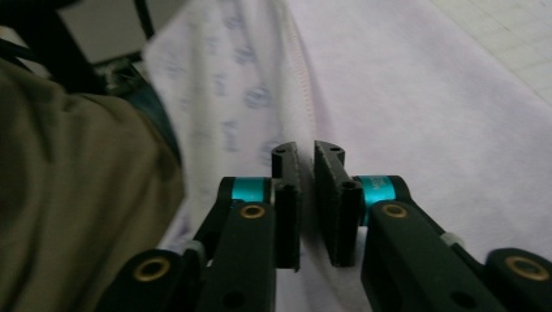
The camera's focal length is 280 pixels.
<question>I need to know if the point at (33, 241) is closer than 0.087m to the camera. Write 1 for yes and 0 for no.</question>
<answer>0</answer>
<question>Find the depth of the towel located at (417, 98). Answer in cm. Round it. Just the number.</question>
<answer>18</answer>
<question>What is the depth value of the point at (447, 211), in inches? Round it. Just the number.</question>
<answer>5</answer>
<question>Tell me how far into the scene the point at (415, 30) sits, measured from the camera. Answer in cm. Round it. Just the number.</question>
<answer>22</answer>
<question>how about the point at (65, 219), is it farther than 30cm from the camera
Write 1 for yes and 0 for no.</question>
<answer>0</answer>
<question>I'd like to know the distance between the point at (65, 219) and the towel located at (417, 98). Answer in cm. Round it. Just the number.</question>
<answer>26</answer>
